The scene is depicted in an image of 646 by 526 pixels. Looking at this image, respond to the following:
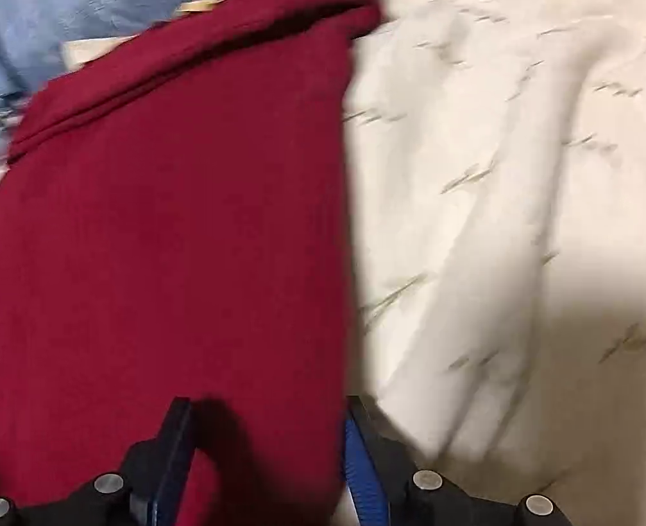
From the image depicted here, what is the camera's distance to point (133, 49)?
262mm

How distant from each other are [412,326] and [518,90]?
114 mm

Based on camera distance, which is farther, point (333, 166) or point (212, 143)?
point (212, 143)

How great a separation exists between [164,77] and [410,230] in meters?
0.193

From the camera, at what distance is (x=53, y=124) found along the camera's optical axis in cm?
25.7

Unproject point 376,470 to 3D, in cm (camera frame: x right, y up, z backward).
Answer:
(1.3, -4.4, -7.6)

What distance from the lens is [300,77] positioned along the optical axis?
6.91 inches

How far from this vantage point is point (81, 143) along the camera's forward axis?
22.2 centimetres

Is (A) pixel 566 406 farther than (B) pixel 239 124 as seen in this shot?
No

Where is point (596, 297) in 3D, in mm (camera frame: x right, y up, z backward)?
(83, -7, -97)

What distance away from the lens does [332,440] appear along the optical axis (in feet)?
0.326

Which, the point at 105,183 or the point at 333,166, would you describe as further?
the point at 105,183

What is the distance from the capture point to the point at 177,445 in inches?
3.27

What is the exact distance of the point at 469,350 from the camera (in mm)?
100

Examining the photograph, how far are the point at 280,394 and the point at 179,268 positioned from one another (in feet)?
0.213

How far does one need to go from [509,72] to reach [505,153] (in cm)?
5.8

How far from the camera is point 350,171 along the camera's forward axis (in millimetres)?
144
